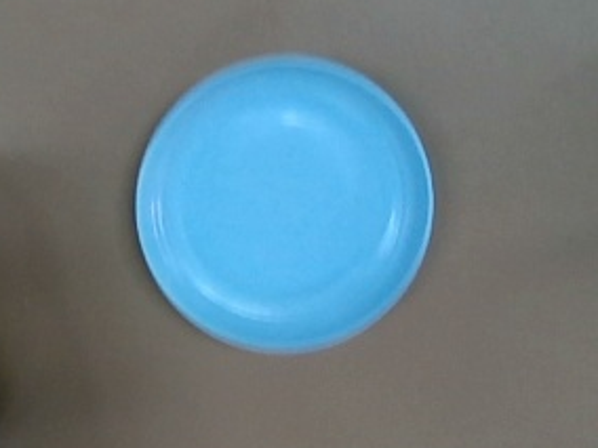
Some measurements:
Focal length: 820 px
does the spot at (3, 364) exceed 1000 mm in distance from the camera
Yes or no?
No.
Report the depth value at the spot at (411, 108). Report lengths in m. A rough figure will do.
Roughly 0.58 m from the viewpoint.
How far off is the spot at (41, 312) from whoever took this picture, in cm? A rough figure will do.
Somewhere near 57 cm.
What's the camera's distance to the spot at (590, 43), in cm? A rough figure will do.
Somewhere near 59 cm.
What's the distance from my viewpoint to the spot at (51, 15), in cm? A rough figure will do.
54 cm or so.
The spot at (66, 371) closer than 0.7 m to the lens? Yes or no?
Yes.
